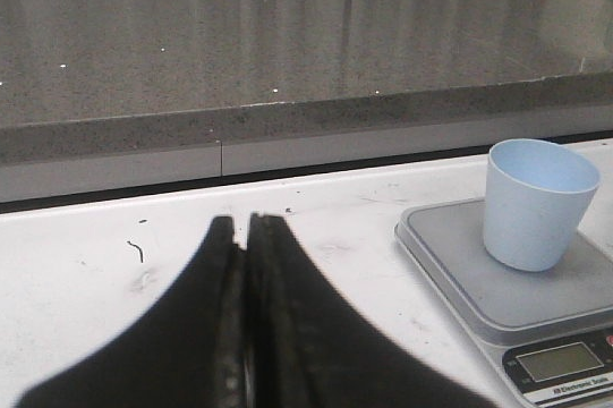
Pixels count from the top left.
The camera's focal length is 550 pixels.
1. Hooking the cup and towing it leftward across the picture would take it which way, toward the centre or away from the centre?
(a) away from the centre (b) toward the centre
b
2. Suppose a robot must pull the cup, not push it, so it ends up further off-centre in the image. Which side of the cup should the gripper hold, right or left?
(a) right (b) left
a
